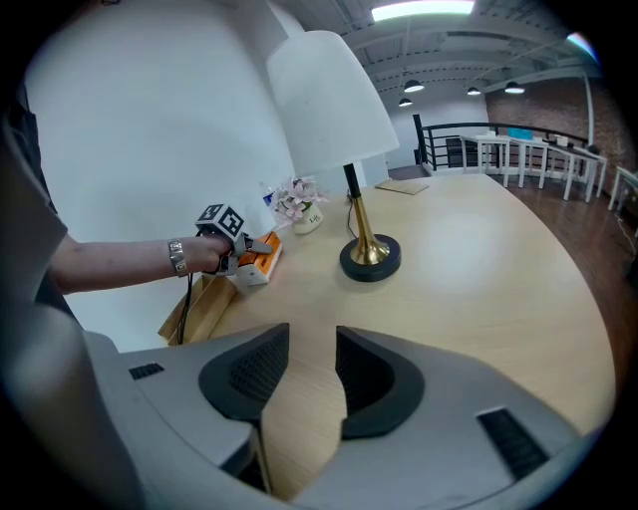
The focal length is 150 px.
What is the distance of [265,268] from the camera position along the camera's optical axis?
1.272 ft

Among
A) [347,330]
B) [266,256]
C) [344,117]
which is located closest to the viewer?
[347,330]

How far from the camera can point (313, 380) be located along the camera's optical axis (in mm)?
176

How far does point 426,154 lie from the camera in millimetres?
2794

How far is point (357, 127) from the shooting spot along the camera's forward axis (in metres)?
0.127

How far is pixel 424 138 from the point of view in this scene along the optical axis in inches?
99.15

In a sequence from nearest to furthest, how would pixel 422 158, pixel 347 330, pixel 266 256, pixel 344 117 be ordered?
pixel 347 330
pixel 344 117
pixel 266 256
pixel 422 158

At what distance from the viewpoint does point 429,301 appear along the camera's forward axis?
0.654 feet

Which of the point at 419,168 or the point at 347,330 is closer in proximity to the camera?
the point at 347,330

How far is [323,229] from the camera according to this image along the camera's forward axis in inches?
20.16

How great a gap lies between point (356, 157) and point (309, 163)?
5.5 cm

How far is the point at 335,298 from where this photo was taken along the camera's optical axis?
0.912ft

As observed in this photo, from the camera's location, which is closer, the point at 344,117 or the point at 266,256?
the point at 344,117

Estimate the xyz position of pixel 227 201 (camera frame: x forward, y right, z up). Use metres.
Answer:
(0.533, -0.368, 0.208)

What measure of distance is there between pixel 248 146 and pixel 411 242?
2.557 ft

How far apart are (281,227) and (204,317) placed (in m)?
0.487

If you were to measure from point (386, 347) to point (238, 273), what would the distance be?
0.392m

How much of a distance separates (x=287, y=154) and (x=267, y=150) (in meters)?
0.158

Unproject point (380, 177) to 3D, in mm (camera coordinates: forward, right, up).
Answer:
(1443, 648, 808)

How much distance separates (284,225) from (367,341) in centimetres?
65.3

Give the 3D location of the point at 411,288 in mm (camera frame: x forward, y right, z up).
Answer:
(231, 156, -60)

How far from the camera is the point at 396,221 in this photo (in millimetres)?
391

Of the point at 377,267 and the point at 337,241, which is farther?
the point at 337,241
